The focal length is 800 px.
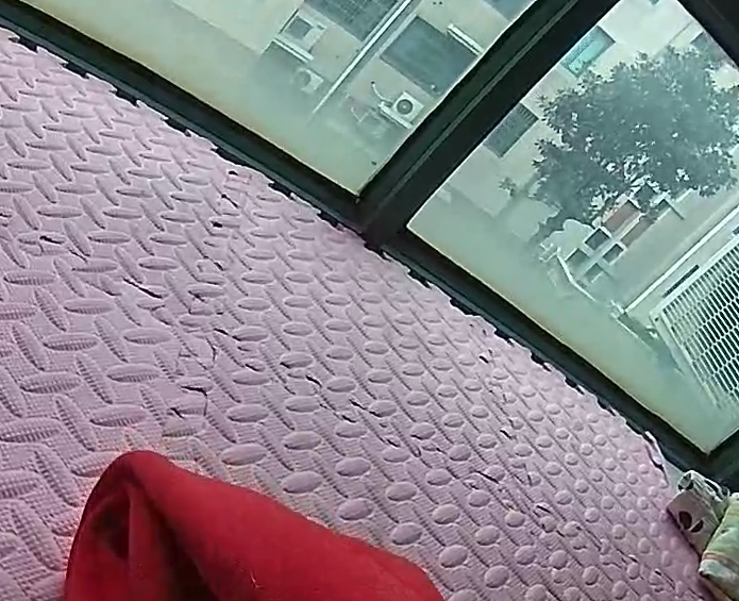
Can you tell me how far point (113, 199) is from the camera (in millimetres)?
543

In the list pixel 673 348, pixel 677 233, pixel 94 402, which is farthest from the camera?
pixel 673 348

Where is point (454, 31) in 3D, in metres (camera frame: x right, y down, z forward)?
(0.077, -0.270, 0.751)

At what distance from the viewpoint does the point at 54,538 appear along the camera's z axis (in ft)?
0.98

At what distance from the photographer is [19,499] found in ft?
1.00

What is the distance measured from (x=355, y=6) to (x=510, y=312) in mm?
384

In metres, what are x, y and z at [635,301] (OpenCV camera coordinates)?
(0.314, -0.008, 0.912)

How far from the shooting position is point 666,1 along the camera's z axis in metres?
0.72

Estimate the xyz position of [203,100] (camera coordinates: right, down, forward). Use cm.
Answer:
(-16.5, -20.7, 77.2)

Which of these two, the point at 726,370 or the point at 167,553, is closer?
the point at 167,553

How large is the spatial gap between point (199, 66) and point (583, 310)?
51.1 centimetres

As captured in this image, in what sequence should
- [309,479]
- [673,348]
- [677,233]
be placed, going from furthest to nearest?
[673,348] > [677,233] > [309,479]

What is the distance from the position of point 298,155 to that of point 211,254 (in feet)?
0.86

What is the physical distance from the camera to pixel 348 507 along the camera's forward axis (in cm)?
44.4

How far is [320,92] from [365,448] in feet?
1.35

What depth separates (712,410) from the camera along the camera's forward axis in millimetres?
1001

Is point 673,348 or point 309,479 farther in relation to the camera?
point 673,348

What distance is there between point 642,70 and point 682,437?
1.705ft

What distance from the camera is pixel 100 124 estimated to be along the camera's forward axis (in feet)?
2.02

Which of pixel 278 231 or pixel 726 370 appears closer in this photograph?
pixel 278 231

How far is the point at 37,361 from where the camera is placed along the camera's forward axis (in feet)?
1.24

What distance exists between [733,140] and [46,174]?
0.68m

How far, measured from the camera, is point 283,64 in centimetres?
76.1
